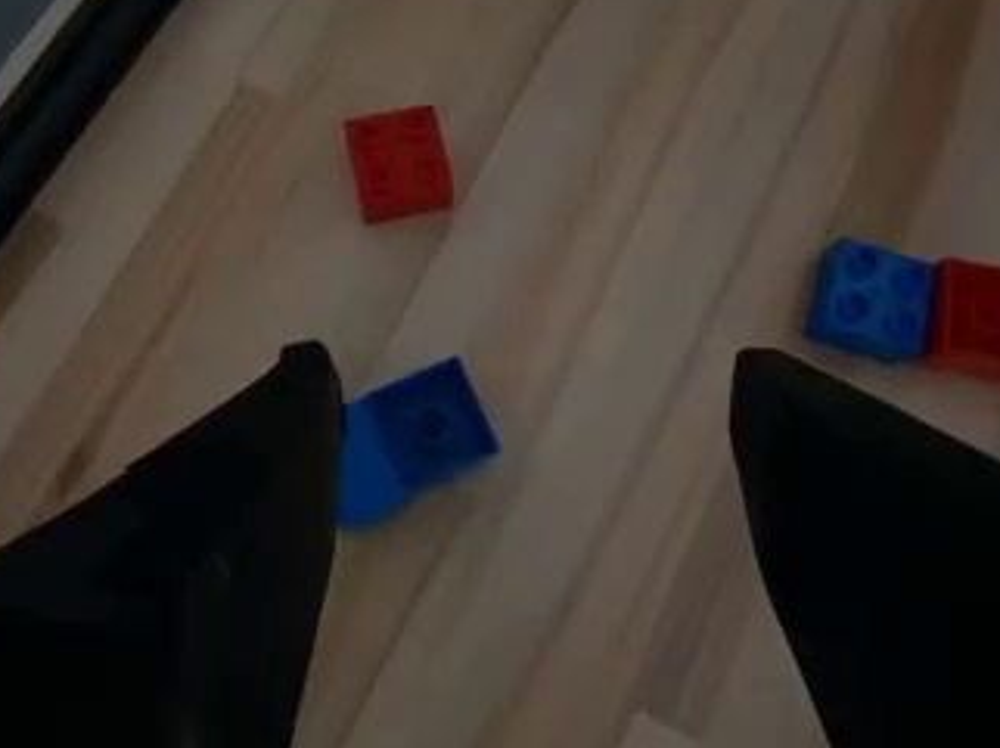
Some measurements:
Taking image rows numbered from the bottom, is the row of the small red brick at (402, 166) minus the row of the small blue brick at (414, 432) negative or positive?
positive
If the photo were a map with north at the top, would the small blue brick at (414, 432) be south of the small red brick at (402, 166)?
yes
